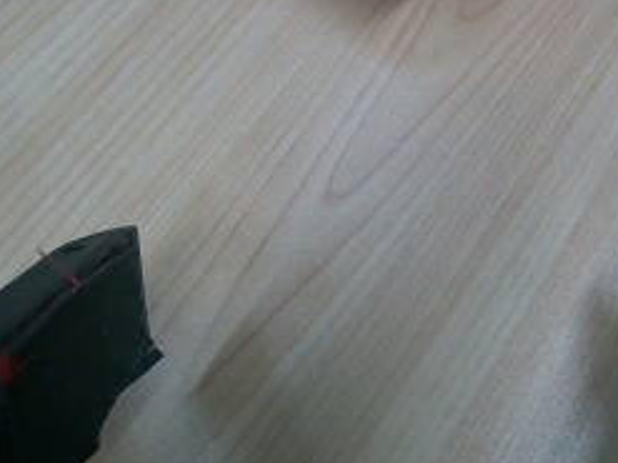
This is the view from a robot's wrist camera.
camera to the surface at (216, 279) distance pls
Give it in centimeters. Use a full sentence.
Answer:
The surface at (216, 279) appears at a camera distance of 11.8 centimeters.
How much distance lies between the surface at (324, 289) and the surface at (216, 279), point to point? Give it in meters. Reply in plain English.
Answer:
Straight-line distance, the surface at (324, 289) to the surface at (216, 279): 0.024 meters.
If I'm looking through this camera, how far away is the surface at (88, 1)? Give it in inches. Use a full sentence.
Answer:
Seen from the camera, the surface at (88, 1) lies at a depth of 6.5 inches.
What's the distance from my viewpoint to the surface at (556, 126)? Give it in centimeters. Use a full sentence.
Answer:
Seen from the camera, the surface at (556, 126) lies at a depth of 11.7 centimeters.
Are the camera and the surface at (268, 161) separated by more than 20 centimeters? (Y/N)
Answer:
N
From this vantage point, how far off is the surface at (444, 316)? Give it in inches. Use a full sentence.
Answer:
In camera coordinates, the surface at (444, 316) has a depth of 4.1 inches.
